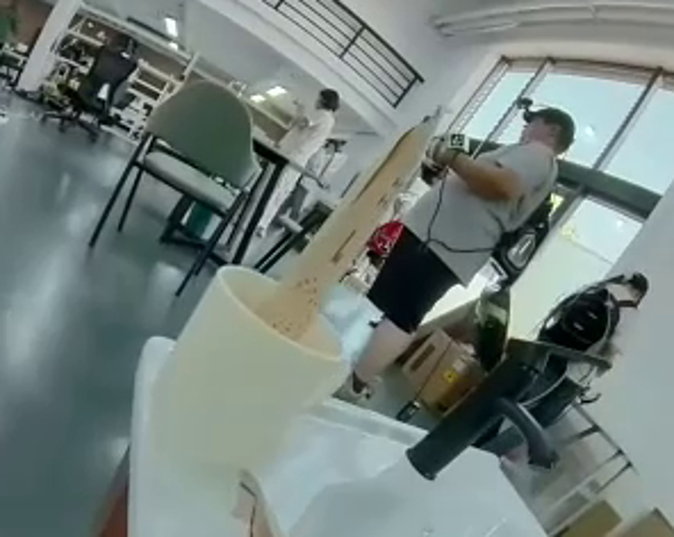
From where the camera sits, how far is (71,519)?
0.377m

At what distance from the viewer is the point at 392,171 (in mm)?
188

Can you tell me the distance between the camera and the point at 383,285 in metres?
1.556

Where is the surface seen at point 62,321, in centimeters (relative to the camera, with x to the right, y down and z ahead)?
(-78.6, 10.9, 80.3)

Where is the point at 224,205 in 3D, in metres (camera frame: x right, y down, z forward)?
(-0.456, -0.274, 1.418)

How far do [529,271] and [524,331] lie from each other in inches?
26.13

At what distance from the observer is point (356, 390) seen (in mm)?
1527

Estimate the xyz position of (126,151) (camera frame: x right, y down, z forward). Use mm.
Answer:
(-2453, -1568, 3814)

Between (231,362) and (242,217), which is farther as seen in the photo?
(242,217)

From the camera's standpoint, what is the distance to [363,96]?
5.976m

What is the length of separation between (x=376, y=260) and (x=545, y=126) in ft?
10.852

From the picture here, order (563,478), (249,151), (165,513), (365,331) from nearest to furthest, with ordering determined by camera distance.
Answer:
(165,513) < (249,151) < (563,478) < (365,331)

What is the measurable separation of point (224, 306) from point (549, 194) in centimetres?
168.1

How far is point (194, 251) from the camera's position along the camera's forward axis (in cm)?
201.6

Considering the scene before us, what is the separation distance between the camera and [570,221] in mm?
3451

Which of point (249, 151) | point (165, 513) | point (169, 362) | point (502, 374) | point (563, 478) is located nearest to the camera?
point (165, 513)

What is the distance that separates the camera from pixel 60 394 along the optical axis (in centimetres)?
59.4

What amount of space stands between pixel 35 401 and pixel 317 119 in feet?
10.977

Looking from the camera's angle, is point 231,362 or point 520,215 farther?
point 520,215

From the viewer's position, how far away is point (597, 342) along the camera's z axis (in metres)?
1.487

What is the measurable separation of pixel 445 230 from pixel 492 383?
4.004 feet

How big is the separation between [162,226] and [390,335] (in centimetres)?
158.7

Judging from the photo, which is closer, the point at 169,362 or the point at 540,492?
the point at 169,362
